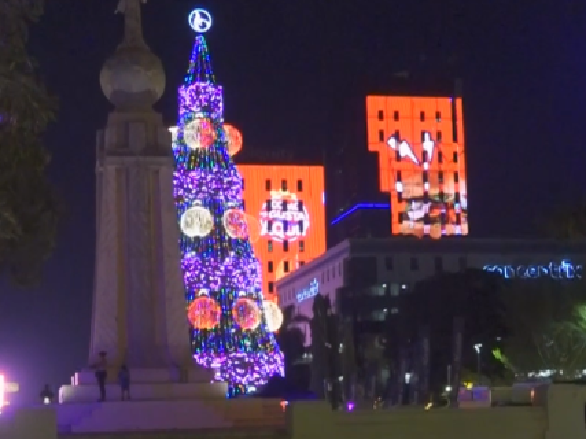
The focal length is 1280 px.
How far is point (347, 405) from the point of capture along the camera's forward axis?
224ft

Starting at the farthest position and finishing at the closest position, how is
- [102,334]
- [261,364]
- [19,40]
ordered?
1. [261,364]
2. [102,334]
3. [19,40]

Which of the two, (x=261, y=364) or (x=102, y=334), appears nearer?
(x=102, y=334)

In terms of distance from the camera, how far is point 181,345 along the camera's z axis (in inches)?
1498

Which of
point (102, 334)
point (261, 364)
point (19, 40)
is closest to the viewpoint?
point (19, 40)

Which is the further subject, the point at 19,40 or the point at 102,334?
the point at 102,334

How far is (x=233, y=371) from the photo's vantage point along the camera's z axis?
59.2 metres

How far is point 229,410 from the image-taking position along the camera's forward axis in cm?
3638

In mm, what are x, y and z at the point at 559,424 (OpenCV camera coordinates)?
(7057, 5439, 33827)

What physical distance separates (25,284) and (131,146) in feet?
20.4

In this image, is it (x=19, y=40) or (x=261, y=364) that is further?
(x=261, y=364)

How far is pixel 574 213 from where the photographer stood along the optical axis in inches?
834

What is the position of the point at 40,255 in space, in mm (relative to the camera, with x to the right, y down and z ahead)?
(-6595, 952, 33445)

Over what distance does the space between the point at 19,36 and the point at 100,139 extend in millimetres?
25128

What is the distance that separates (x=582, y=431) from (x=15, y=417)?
48.1 ft

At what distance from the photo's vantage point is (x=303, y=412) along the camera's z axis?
32.3m

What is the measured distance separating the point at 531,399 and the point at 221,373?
22081mm

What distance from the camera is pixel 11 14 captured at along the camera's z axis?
14.3 meters

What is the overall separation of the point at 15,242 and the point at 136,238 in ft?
30.6

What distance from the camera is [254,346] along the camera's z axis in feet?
197

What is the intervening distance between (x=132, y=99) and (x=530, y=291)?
131ft

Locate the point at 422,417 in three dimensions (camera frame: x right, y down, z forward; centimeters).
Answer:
(333, 513, 3299)

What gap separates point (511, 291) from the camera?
253ft
